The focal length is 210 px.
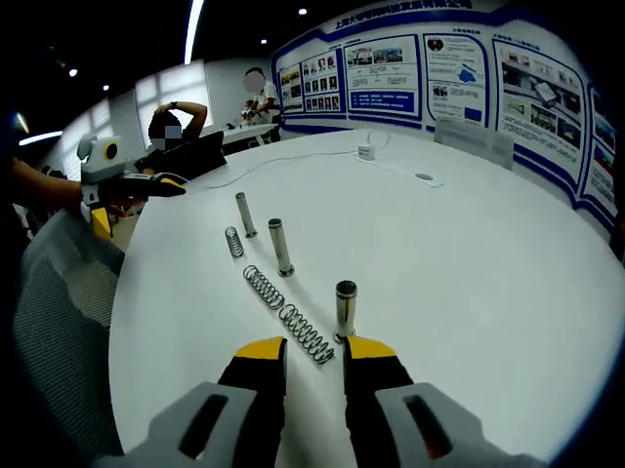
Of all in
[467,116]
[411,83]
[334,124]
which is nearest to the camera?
[467,116]

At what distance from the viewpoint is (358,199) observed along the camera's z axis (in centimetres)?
31.5

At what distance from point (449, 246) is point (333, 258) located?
14.3cm

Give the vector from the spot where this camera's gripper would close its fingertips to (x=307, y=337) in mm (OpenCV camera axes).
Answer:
(-11, 11, 17)

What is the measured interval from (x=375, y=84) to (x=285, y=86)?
7.816ft

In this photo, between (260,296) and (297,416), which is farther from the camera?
(260,296)

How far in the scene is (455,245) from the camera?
0.687ft

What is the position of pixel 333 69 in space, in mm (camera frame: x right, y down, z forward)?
(260, -2536, 2242)

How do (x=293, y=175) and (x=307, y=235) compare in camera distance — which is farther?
(x=293, y=175)

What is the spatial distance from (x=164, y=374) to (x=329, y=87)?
347.4 centimetres

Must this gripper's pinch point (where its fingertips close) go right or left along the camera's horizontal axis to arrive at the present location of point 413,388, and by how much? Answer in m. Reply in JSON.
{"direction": "right", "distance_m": 0.026}

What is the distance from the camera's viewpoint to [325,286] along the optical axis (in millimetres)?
182

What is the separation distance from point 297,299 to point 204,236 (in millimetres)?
181

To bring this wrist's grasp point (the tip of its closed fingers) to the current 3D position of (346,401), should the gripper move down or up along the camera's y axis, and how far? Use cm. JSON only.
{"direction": "down", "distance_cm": 4.0}

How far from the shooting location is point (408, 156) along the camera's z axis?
1.738ft

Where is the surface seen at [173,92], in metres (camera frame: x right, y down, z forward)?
(-2.975, -3.124, 2.633)

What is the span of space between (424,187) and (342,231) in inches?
8.60

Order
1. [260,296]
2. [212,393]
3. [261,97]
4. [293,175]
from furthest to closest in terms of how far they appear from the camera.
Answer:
[261,97], [293,175], [260,296], [212,393]

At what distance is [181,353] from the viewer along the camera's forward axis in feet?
0.41

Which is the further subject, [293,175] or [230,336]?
[293,175]

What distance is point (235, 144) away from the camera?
2.19m

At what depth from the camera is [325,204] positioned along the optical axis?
0.31 metres

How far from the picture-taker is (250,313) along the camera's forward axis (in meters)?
0.16

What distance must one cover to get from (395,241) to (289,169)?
336 millimetres

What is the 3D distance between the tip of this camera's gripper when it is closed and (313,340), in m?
0.02

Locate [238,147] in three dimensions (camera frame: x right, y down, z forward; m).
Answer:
(-0.946, -1.153, 2.218)

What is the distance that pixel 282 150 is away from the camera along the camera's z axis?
66.4cm
